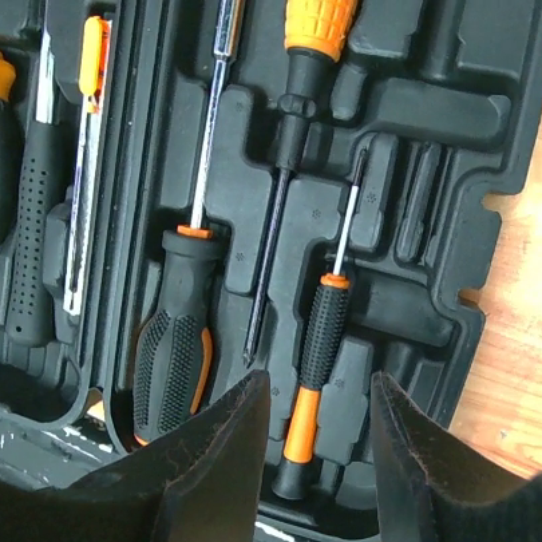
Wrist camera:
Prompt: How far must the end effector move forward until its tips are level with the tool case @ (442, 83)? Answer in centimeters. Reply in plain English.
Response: Only counting the approach direction, the tool case is forward of the fingertip plane by 10.3 centimetres.

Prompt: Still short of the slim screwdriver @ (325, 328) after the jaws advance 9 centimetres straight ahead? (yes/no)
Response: No.

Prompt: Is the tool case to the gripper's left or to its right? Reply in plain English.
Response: To center on the tool case, the arm must translate right.

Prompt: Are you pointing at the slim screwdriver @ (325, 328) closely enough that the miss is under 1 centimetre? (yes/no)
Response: No.

